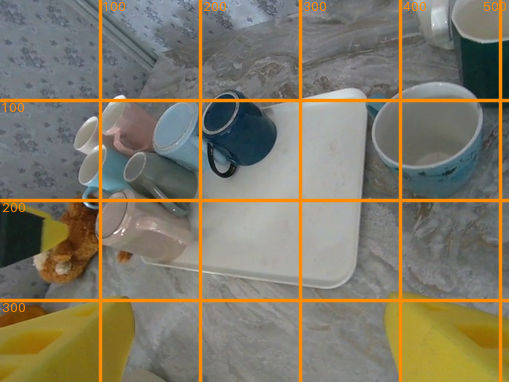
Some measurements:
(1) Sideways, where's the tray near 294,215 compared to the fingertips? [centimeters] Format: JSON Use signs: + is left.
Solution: {"left_cm": -5.1}
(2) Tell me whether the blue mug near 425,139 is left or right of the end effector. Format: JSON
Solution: {"estimate": "right"}
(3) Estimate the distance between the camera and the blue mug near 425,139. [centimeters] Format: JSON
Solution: {"estimate_cm": 32.1}
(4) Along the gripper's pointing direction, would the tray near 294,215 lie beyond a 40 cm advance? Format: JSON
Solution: {"estimate": false}
